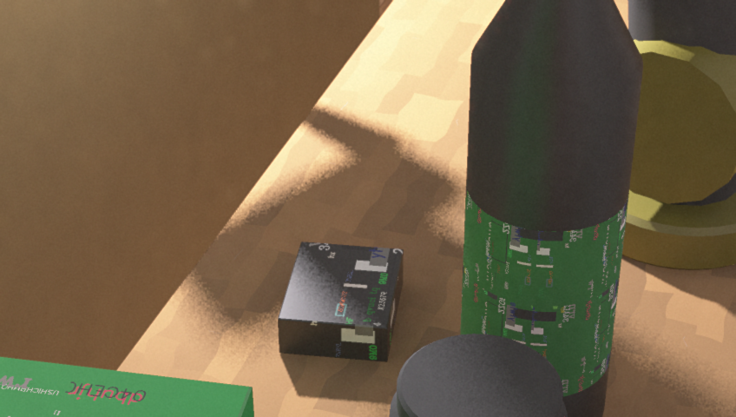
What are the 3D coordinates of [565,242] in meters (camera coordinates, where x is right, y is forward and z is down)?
(0.103, 0.757, 0.018)

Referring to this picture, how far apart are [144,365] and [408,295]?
0.180m

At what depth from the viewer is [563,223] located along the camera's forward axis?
29.55 inches

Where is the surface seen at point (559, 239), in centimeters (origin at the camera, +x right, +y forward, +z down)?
(10.0, 75.6, 1.6)

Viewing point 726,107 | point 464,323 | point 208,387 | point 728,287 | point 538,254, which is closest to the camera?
point 208,387

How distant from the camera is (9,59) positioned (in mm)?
1220

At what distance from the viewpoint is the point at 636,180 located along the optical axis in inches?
38.19

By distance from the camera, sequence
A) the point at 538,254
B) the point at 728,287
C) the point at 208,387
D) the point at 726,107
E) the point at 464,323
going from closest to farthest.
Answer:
the point at 208,387, the point at 538,254, the point at 464,323, the point at 726,107, the point at 728,287

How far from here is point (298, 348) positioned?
0.909 meters

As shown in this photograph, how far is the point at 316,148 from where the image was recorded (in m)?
1.114

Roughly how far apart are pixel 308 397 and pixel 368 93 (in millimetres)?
371

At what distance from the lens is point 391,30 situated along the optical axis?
4.184ft

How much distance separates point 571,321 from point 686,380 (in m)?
0.139

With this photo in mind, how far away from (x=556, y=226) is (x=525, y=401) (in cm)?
10.2

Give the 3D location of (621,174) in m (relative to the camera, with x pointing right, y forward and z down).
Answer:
(0.131, 0.752, -0.018)

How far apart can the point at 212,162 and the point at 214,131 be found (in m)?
0.036

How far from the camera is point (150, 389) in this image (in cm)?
45.1

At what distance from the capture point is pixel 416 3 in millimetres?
1319

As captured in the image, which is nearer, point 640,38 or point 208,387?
point 208,387

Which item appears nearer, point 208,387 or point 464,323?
point 208,387

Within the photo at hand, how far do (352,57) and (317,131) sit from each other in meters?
0.123

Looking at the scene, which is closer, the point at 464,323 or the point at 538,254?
the point at 538,254

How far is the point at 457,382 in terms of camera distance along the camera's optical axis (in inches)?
27.92
